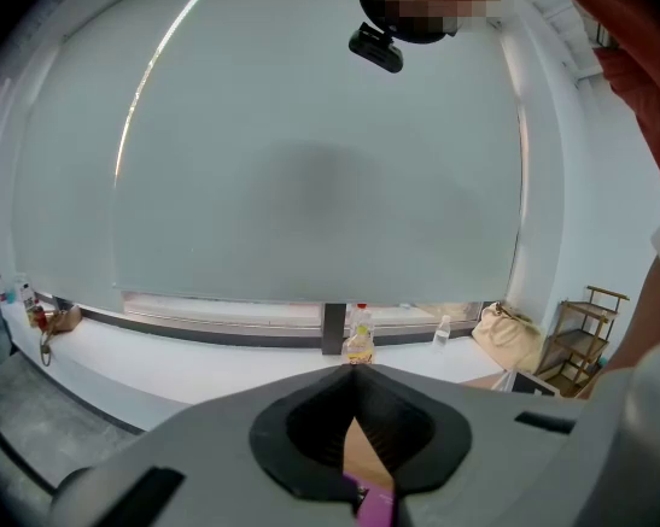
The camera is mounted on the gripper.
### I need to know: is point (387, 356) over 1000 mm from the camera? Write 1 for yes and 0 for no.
0

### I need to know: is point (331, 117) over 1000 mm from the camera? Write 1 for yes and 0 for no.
0

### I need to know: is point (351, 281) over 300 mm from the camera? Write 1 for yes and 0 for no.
1

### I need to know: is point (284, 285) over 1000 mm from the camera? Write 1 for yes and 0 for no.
0

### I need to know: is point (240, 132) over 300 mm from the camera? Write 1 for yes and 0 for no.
1

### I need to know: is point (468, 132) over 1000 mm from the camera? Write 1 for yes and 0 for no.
0

